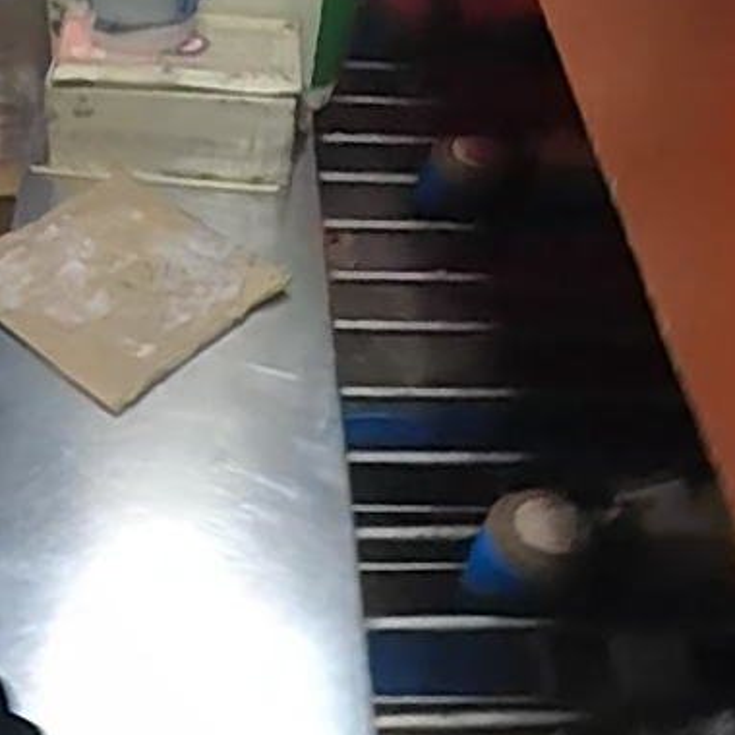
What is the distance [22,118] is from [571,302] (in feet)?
1.77

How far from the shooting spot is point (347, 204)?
1.04 m

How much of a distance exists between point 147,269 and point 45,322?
0.09m

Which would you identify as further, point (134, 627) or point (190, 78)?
point (190, 78)

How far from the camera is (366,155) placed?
3.372 feet

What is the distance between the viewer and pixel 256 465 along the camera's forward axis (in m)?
0.73

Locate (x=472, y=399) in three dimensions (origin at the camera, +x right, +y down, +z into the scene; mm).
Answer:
(80, 24, 877)

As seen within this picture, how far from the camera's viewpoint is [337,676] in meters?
0.64

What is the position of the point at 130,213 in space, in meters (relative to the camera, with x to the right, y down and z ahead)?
(-0.183, -0.119, 0.875)

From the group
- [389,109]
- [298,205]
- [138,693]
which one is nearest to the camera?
[138,693]

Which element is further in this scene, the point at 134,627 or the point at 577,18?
the point at 577,18

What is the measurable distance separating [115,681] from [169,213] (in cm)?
39.1

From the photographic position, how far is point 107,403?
0.75 metres

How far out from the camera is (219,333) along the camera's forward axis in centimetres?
81.0

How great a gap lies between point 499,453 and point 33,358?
0.33 m

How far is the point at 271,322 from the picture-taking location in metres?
0.82

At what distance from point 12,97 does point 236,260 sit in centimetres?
35.0

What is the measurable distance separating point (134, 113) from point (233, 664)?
435 millimetres

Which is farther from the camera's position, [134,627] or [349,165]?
[349,165]

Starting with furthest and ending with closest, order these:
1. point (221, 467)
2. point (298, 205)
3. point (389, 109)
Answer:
1. point (389, 109)
2. point (298, 205)
3. point (221, 467)

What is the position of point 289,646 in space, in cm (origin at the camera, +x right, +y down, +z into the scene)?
(-4.4, 15.7, 65.0)

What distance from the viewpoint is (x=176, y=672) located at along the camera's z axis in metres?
0.63

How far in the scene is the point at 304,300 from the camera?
86.3 centimetres
